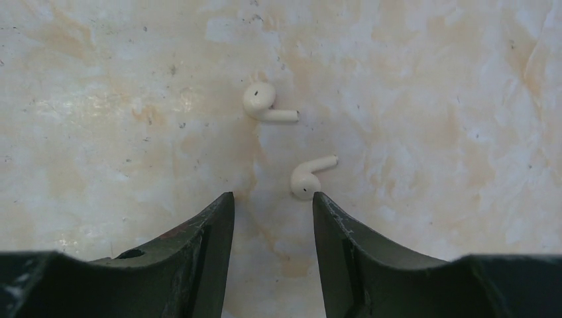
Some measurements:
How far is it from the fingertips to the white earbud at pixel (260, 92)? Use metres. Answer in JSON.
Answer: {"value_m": 0.055}
